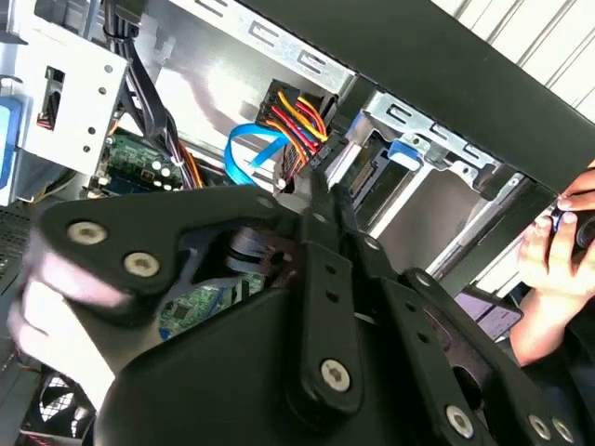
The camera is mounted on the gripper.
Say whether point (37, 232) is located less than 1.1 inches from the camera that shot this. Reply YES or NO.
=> NO.
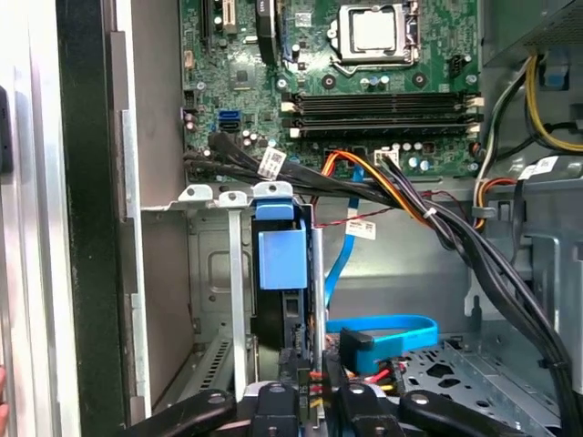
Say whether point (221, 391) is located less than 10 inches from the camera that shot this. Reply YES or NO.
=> YES.
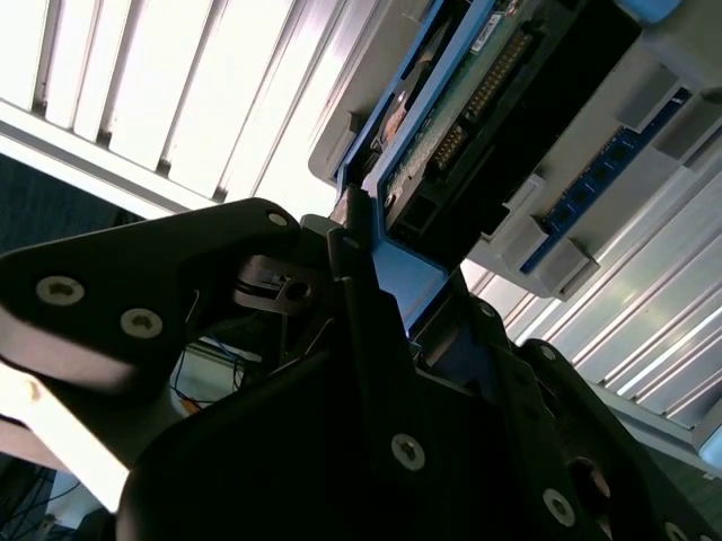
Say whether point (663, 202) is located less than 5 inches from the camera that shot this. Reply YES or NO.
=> NO.
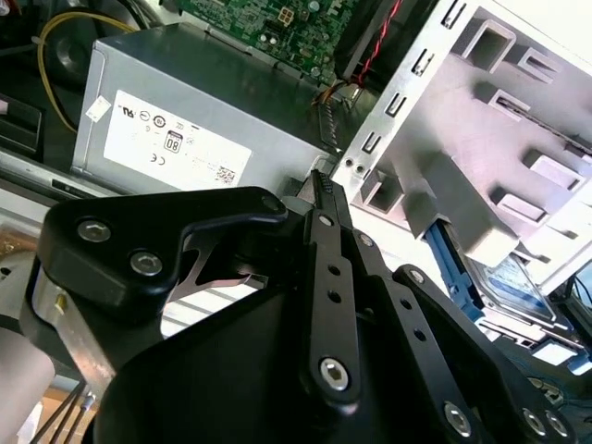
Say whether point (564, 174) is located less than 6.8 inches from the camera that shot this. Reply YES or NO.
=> NO.
